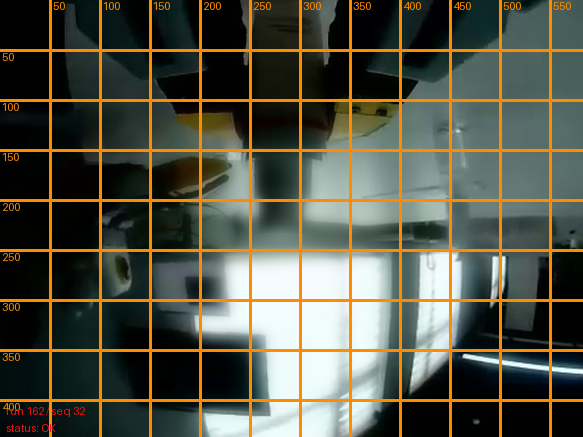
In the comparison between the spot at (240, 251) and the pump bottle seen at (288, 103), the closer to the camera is the pump bottle seen at (288, 103).
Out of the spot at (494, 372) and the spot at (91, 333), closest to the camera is the spot at (91, 333).
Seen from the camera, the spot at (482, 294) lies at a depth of 3.89 m.
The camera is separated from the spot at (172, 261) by 0.97 m.
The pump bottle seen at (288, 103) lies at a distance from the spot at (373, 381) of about 2.72 m.
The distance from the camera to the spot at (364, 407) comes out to 2.03 m.
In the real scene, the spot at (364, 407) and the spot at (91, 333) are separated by 2.44 m, point to point.
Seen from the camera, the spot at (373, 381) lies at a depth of 2.12 m.
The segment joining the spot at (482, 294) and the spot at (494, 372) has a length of 1.76 m.
